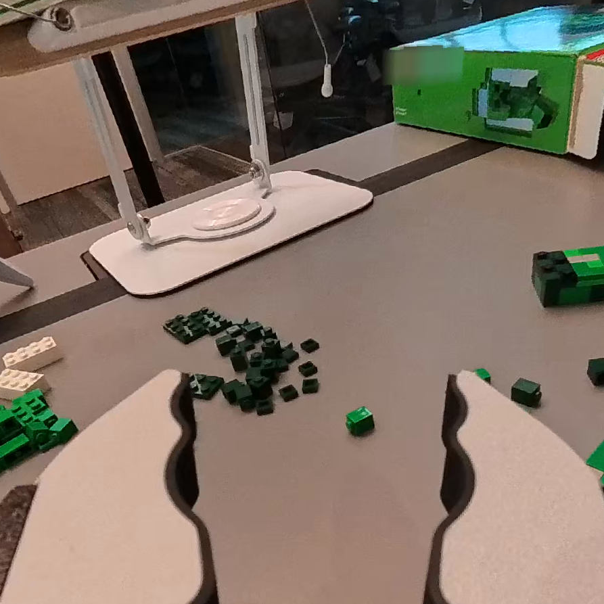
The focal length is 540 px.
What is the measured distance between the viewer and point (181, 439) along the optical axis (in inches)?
3.85

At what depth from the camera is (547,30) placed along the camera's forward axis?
57.0 centimetres

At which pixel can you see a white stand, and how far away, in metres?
(226, 220), 0.490 metres

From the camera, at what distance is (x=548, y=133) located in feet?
1.654

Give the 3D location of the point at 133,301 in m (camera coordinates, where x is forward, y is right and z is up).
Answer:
(0.415, -0.124, -0.008)

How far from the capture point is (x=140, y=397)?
0.369 feet

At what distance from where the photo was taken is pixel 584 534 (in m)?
0.074

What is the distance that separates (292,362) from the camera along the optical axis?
302 millimetres

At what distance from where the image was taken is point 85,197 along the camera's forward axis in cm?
349.0

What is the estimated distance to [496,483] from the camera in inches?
3.37
